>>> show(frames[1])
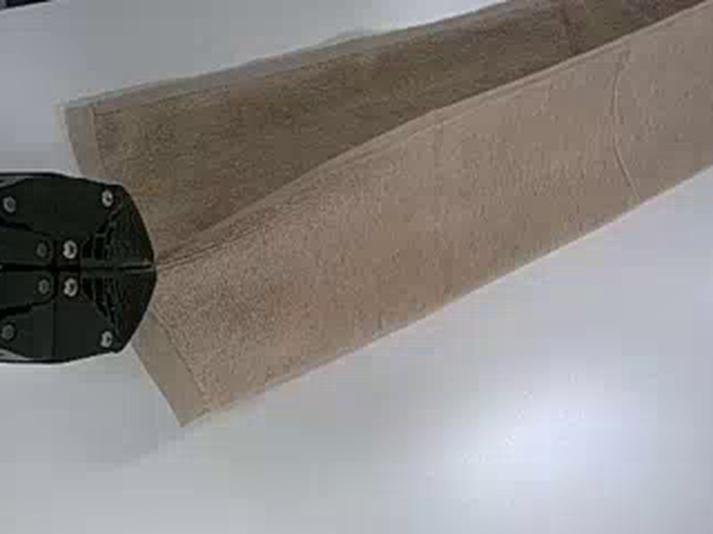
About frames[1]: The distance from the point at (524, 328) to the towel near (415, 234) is thirteen centimetres.
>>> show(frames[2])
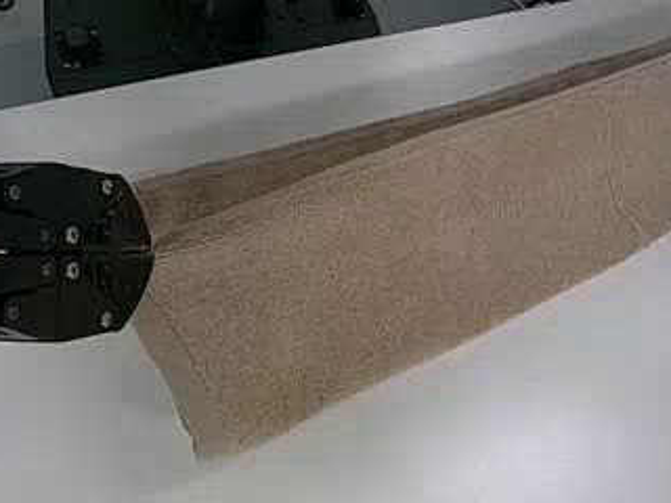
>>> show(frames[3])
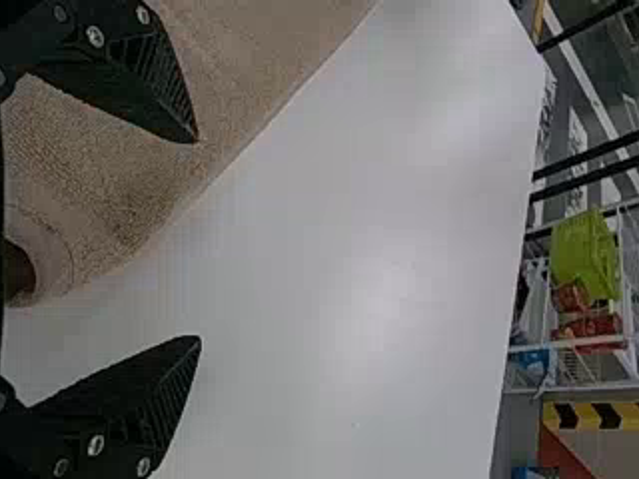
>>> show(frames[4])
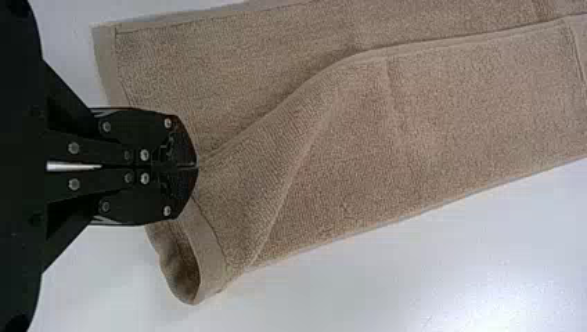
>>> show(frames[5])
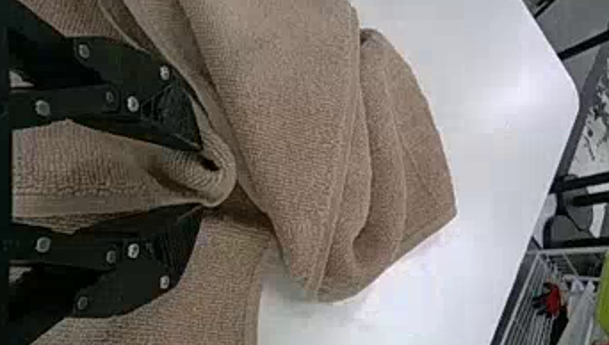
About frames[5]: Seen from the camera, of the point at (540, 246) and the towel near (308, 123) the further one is the point at (540, 246).
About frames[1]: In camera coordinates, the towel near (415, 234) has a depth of thirty-four centimetres.
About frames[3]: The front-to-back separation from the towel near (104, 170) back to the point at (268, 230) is eight centimetres.
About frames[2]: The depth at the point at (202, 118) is twenty-nine centimetres.
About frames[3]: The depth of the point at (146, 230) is twenty-four centimetres.
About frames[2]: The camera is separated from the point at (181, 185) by twenty-eight centimetres.
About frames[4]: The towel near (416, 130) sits twenty-five centimetres from the camera.
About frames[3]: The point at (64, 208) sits twenty-one centimetres from the camera.
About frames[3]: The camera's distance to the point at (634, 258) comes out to two hundred six centimetres.
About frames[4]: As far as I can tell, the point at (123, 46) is twenty-two centimetres from the camera.
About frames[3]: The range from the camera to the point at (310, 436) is twenty-nine centimetres.
